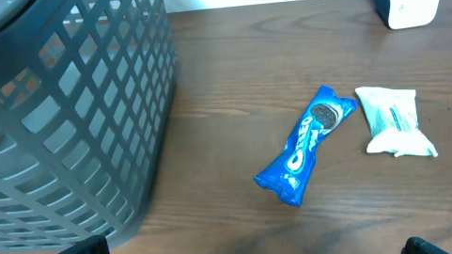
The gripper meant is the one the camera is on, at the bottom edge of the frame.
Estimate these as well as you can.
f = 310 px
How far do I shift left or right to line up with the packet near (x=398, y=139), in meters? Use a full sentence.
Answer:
Lining my fingers up with the packet near (x=398, y=139) takes a sideways move of 0.19 meters right.
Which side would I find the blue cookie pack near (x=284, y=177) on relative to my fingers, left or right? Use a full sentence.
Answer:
With respect to the fingers, the blue cookie pack near (x=284, y=177) is located on the right.
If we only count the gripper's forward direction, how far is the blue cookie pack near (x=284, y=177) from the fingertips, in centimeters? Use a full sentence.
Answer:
Projected onto the approach axis, the distance from the fingertips to the blue cookie pack near (x=284, y=177) comes to 23 centimeters.
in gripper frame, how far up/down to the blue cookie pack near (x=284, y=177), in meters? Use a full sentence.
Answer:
The up/down offset of the blue cookie pack near (x=284, y=177) from the tool axis, in gripper coordinates, is 0.12 meters down.
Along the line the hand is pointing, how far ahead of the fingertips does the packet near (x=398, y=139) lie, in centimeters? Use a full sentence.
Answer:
Moving straight along its axis, the tool tip reaches the level of the packet near (x=398, y=139) after 28 centimeters.
